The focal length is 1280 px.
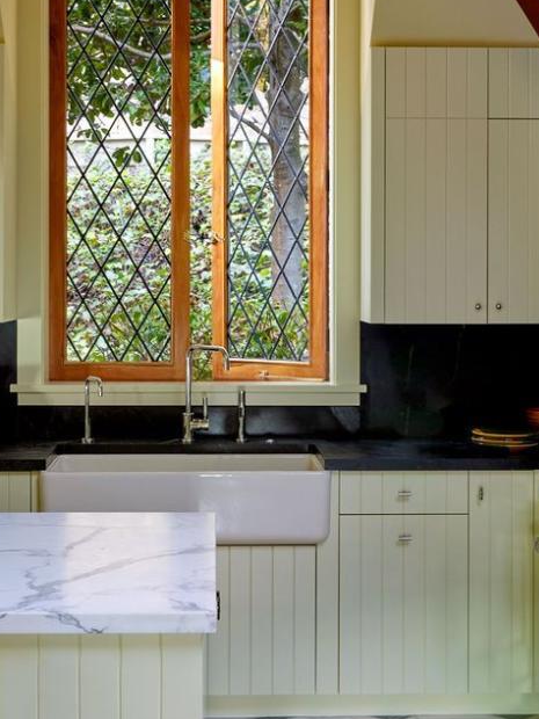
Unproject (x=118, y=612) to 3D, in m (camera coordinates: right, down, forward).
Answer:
(-0.26, 0.43, 2.21)

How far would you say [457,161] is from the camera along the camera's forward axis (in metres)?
4.65

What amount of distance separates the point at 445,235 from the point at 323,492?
1038mm

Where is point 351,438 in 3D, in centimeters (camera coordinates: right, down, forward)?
(31, 30, 491)

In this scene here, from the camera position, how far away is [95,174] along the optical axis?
498cm

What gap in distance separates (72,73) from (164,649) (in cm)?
318

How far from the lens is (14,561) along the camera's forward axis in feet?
8.42

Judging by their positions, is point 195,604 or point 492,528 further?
point 492,528

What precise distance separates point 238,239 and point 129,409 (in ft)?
2.62

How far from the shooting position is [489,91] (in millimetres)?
4638

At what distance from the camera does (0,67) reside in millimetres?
4441

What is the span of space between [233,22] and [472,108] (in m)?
1.03

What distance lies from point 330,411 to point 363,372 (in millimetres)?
195

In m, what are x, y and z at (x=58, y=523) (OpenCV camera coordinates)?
(-0.49, 0.38, 2.96)

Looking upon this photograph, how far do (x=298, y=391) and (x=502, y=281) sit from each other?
2.87 ft

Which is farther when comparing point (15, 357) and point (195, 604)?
point (15, 357)

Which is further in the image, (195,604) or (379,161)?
(379,161)

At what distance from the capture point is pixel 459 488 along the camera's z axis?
14.7ft

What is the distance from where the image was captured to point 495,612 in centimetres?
452

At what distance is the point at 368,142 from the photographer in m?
4.69

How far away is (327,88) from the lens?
498cm
